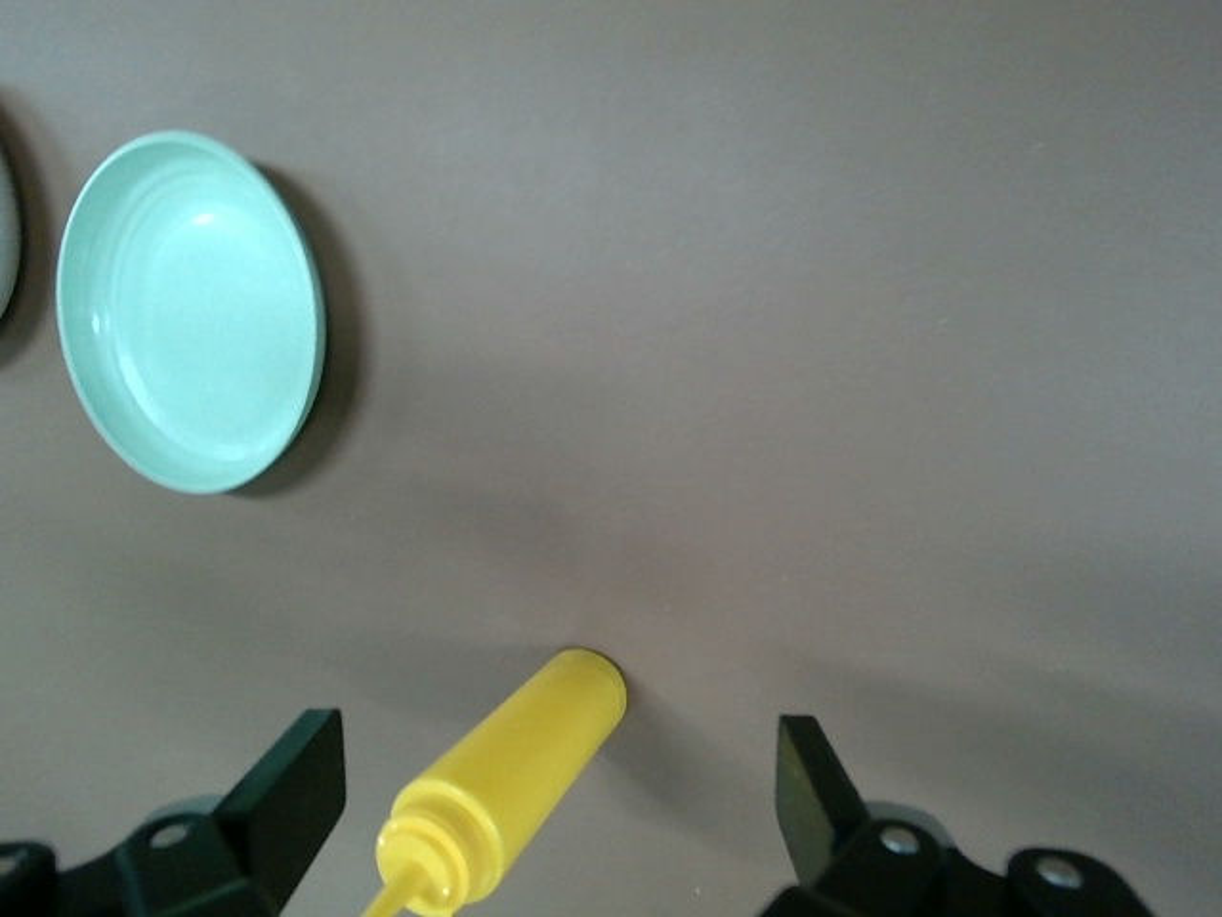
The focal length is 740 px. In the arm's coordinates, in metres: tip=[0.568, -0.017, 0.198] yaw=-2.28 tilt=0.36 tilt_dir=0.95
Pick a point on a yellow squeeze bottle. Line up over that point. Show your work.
Yellow squeeze bottle: pixel (464, 820)
Spot straight below the gripper: (734, 530)
Error right in the picture: about -0.067 m
Error up in the picture: about -0.076 m
Picture right, in the arm's axes = (cos(yaw), sin(yaw)) = (cos(-2.28), sin(-2.28)) = (-0.651, -0.759)
Picture up, in the arm's axes = (-sin(yaw), cos(yaw)) = (0.759, -0.651)
Move = error right * picture right + error up * picture up = -0.067 * (-0.651, -0.759) + (-0.076) * (0.759, -0.651) = (-0.014, 0.100) m
Target = tip + move = (0.568, -0.017) + (-0.014, 0.100) = (0.554, 0.083) m
Length of the move = sqrt((-0.014)^2 + 0.100^2) = 0.101 m
Lined up before the move (within 0.02 m)? 0.101 >= 0.02, so no
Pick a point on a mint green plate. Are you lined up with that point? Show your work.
Mint green plate: pixel (193, 323)
Spot straight below the gripper: (734, 530)
Error right in the picture: about -0.323 m
Error up in the picture: about 0.104 m
Picture right, in the arm's axes = (cos(yaw), sin(yaw)) = (cos(-2.28), sin(-2.28)) = (-0.651, -0.759)
Picture up, in the arm's axes = (-sin(yaw), cos(yaw)) = (0.759, -0.651)
Move = error right * picture right + error up * picture up = -0.323 * (-0.651, -0.759) + 0.104 * (0.759, -0.651) = (0.289, 0.177) m
Target = tip + move = (0.568, -0.017) + (0.289, 0.177) = (0.857, 0.160) m
Length of the move = sqrt(0.289^2 + 0.177^2) = 0.339 m
Lined up (within 0.02 m)? 0.339 >= 0.02, so no
